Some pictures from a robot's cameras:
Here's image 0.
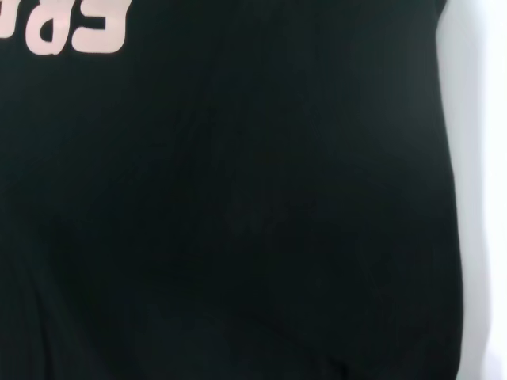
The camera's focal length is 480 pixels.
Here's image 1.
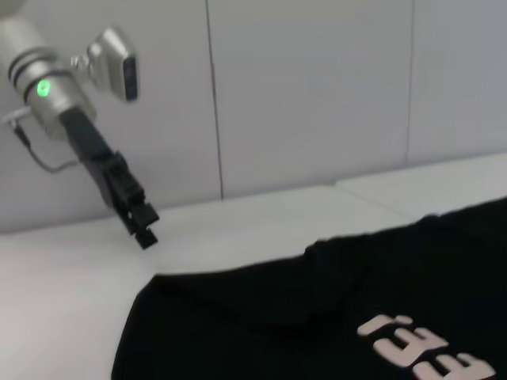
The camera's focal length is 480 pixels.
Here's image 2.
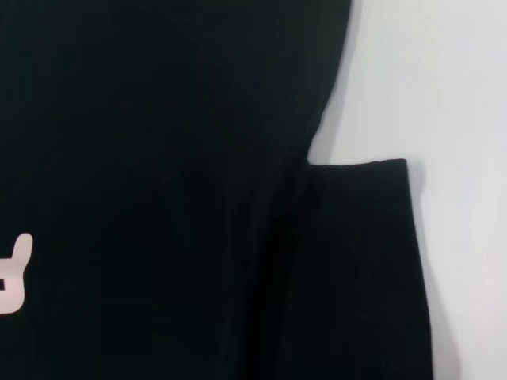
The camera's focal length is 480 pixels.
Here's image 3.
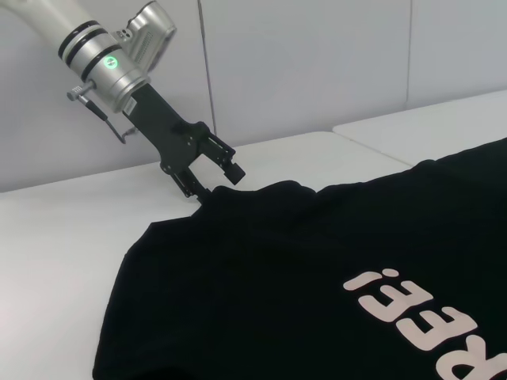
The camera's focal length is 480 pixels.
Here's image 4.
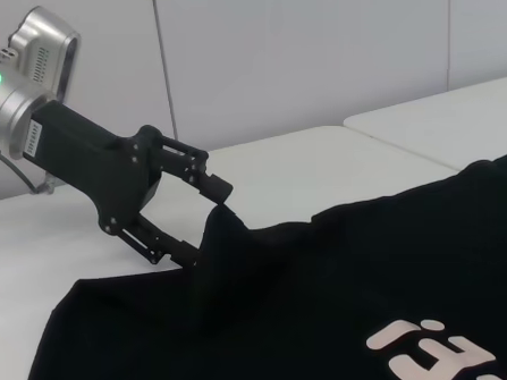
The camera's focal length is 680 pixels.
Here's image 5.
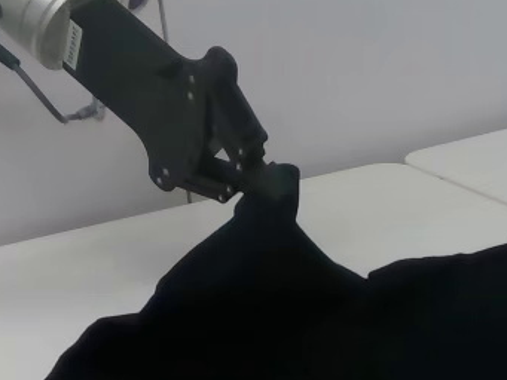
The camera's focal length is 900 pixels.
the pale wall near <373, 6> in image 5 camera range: 850 millimetres
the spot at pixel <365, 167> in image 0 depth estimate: 208 millimetres
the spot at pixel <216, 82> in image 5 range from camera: 495 millimetres
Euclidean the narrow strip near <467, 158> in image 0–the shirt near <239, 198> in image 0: 100 millimetres
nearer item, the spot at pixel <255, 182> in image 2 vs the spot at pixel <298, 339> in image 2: the spot at pixel <298, 339> in image 2
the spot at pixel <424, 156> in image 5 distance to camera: 867 millimetres
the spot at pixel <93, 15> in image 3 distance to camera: 691 millimetres
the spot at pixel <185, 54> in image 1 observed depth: 756 millimetres
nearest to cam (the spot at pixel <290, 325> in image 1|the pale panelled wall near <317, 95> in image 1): the spot at pixel <290, 325> in image 1
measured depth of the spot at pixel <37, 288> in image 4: 537 millimetres
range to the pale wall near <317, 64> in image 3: 845 millimetres
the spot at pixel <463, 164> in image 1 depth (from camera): 979 millimetres
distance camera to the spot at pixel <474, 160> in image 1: 1004 millimetres
